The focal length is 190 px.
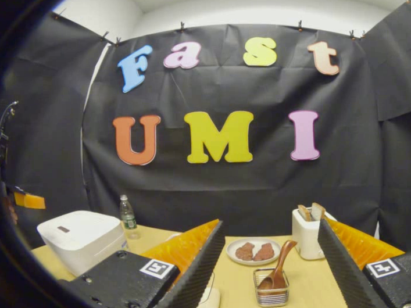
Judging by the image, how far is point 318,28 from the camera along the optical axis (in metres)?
0.861

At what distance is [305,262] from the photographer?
467 mm

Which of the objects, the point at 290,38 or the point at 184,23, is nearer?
the point at 290,38

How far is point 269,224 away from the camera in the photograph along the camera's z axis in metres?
0.959

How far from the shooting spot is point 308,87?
0.889 meters

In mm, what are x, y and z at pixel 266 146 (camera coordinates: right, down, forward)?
(325, -48, 965)

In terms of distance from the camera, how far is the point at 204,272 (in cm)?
9.2

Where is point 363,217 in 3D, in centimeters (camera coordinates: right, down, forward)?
(89.7, 45.8, 76.1)

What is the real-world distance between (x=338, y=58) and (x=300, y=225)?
1.156 m

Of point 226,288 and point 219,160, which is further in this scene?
point 219,160

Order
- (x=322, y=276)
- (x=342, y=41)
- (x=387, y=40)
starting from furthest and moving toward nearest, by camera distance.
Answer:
(x=342, y=41)
(x=387, y=40)
(x=322, y=276)

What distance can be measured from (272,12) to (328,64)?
2.088 ft

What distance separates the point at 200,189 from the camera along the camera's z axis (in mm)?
1019

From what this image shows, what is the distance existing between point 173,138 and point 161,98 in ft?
0.903

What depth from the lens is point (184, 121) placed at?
101.1 centimetres

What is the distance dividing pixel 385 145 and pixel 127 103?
1.568 metres

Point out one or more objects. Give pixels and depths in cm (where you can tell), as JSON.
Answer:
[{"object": "chopstick holder", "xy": [271, 295]}, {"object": "wooden spoon", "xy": [278, 269], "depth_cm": 34.9}]

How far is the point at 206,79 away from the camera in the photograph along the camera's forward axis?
3.210ft
